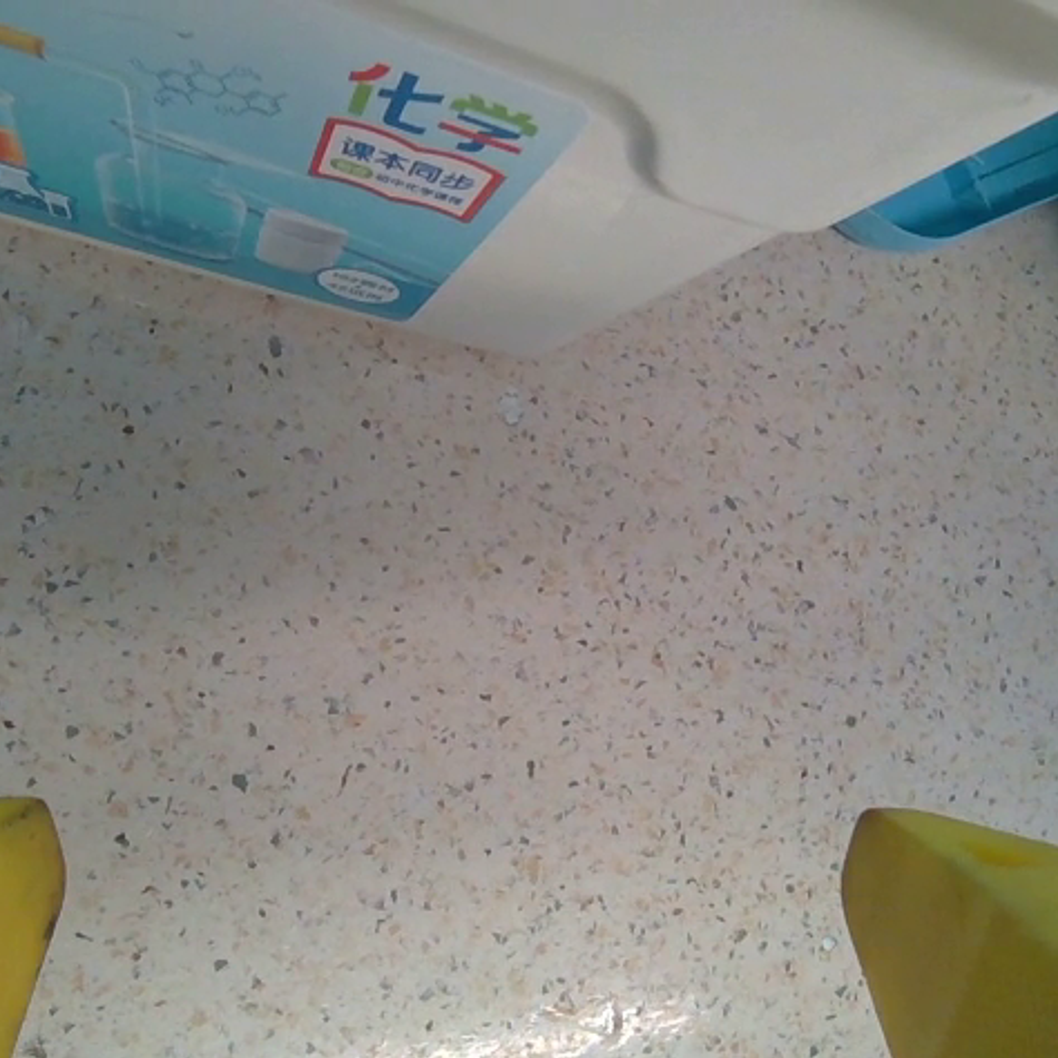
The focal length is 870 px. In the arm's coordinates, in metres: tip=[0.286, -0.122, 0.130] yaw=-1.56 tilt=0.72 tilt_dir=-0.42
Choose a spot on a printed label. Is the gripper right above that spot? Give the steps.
Printed label: at (170, 135)
Spot straight below the gripper: (277, 762)
Gap right in the image ≈ -0.033 m
Gap up in the image ≈ 0.106 m
Image right, in the arm's axes = (cos(yaw), sin(yaw)) = (cos(-1.56), sin(-1.56)) = (0.011, -1.000)
Image up, in the arm's axes = (-sin(yaw), cos(yaw)) = (1.000, 0.011)
Move = gap right · image right + gap up · image up = -0.033 · (0.011, -1.000) + 0.106 · (1.000, 0.011) = (0.106, 0.034) m
New position = tip + move = (0.286, -0.122) + (0.106, 0.034) = (0.392, -0.088) m
Distance to move = √(0.106² + 0.034²) = 0.111 m
Lined up (within 0.02 m)? 0.111 ≥ 0.02, so no
